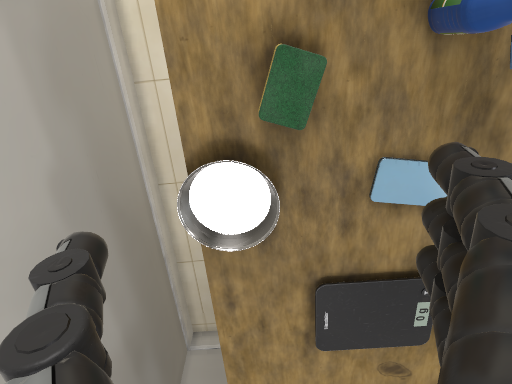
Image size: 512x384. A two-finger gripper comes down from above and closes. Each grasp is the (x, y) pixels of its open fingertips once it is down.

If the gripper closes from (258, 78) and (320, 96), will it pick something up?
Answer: Yes

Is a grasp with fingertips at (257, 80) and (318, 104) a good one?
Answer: Yes

